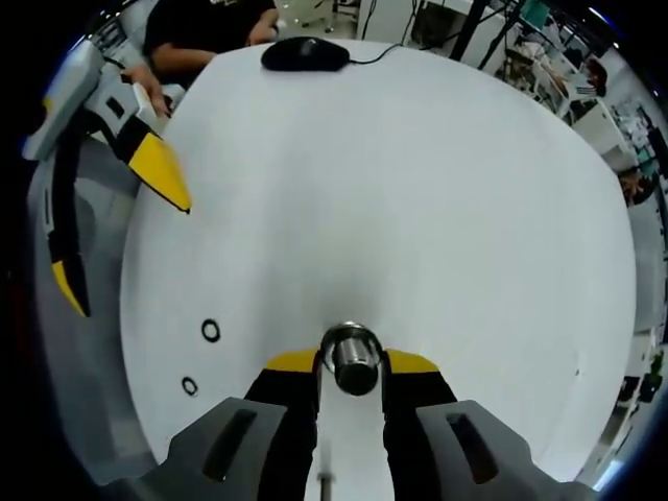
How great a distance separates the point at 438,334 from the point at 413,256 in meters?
0.063

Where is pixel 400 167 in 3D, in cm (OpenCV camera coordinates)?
(4.9, -7.3, 17.0)

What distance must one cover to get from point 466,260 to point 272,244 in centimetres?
15.0

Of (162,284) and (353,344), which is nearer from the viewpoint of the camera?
(353,344)

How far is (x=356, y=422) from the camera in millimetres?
134

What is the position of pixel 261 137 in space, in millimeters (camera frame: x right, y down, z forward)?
(-74, -108, 174)

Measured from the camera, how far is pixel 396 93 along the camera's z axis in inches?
7.42

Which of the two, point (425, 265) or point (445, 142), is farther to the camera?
point (445, 142)

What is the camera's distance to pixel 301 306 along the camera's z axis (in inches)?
5.88

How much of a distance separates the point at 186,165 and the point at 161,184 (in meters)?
0.120

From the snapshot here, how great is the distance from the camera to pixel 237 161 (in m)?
0.169

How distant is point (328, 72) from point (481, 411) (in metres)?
0.306

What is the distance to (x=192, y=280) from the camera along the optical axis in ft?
0.492

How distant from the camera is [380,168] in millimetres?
170

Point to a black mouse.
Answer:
(305, 53)

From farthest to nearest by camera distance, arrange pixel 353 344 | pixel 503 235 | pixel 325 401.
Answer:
pixel 503 235
pixel 325 401
pixel 353 344

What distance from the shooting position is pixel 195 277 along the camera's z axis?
151mm

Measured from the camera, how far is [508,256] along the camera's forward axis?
0.160 m
